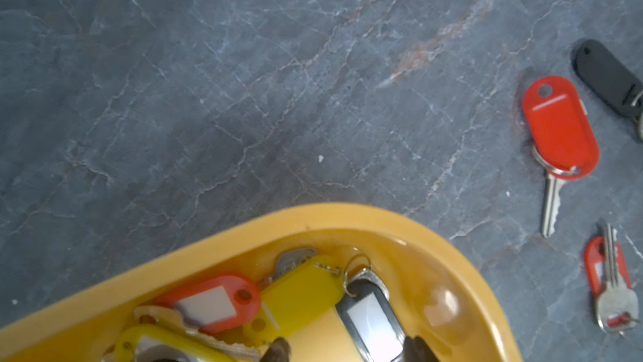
Question: To make space for a caption beside the yellow-tagged key at (308, 290), away from the red-framed tag at (554, 113), should the image be padded on the left or right edge?
Answer: left

Question: Which sits closer to the frame's right border: the yellow-tagged key at (308, 290) or the red-framed tag at (554, 113)?
Answer: the red-framed tag

